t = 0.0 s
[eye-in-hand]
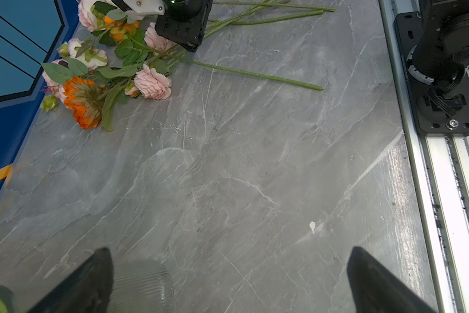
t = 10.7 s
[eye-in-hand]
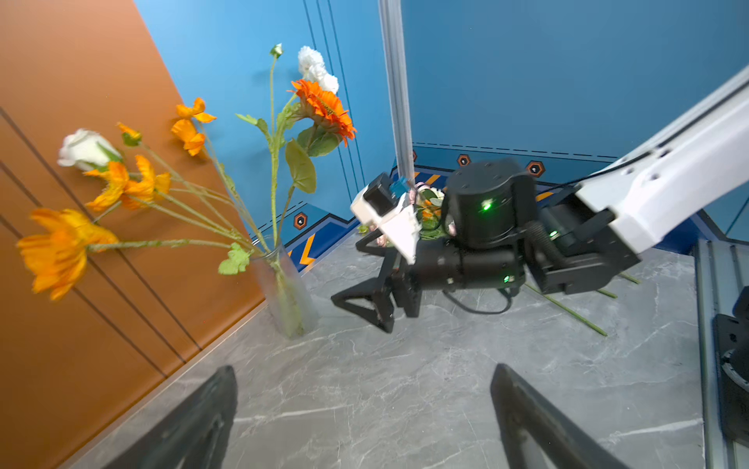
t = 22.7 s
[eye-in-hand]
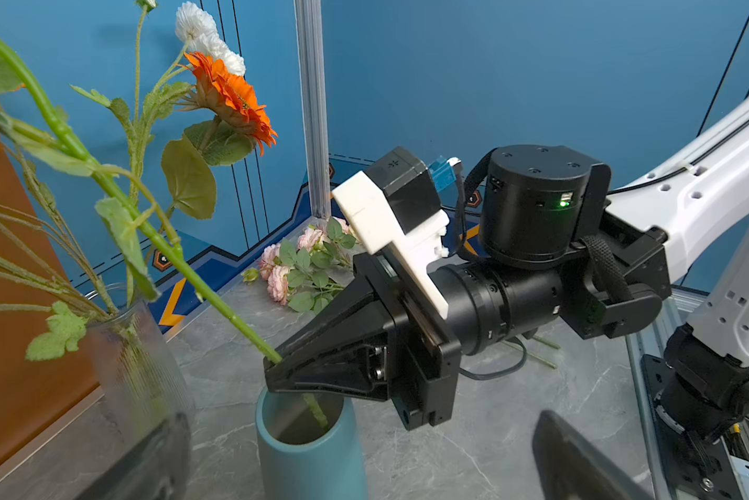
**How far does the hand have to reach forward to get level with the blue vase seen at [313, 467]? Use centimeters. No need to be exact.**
Roughly 9 centimeters.

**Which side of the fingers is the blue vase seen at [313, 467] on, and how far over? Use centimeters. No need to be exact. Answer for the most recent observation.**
Best guess: 3 centimeters to the left.

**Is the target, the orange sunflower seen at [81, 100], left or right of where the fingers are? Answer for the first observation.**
It's left for the orange sunflower seen at [81, 100].

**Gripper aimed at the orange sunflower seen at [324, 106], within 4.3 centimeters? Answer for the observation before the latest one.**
No

